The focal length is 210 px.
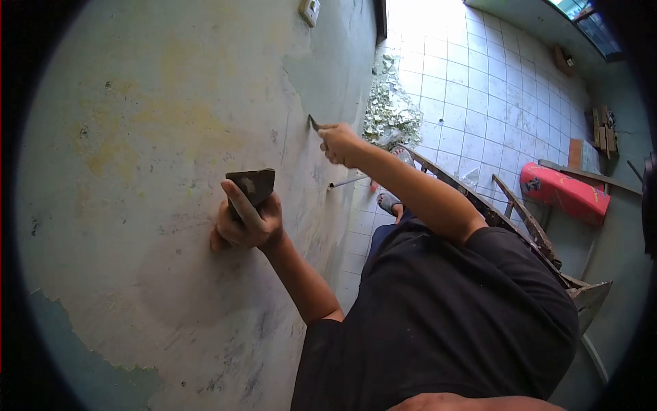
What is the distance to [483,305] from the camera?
0.179m

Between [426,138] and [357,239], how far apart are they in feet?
3.480

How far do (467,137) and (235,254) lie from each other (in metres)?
1.862

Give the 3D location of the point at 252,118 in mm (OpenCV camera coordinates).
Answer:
(-127, -133, 281)

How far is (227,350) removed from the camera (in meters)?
0.285

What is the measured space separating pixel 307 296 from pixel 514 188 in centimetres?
201.3

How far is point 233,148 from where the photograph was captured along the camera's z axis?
25.5cm

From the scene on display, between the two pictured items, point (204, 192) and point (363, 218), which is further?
point (363, 218)

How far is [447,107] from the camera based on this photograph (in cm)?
146.4

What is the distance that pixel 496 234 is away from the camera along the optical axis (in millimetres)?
260

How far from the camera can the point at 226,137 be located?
0.235 metres

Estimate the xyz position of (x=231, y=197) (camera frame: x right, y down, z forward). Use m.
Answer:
(-0.114, -0.009, 0.208)

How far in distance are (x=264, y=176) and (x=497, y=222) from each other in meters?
0.647

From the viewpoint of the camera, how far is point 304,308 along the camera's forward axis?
39.5cm

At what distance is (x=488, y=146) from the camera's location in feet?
4.713

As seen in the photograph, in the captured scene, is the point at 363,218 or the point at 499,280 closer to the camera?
the point at 499,280

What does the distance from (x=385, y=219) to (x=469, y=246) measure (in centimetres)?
149.1

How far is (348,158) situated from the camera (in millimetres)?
400

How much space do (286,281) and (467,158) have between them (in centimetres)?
176.5

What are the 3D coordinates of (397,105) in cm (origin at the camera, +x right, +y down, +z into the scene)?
(49.0, -81.6, 152.8)
